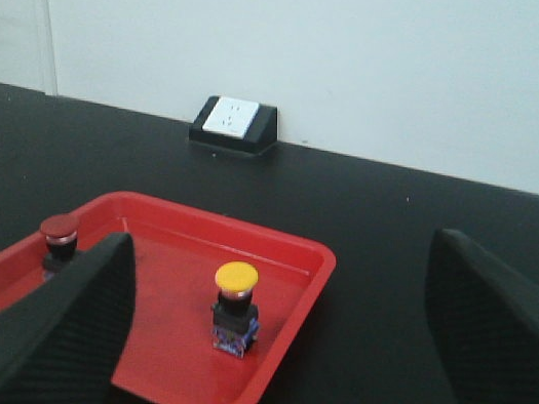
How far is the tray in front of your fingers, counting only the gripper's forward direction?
0.255 m
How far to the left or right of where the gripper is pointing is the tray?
0.097 m to the left
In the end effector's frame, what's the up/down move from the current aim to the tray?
0.279 m down
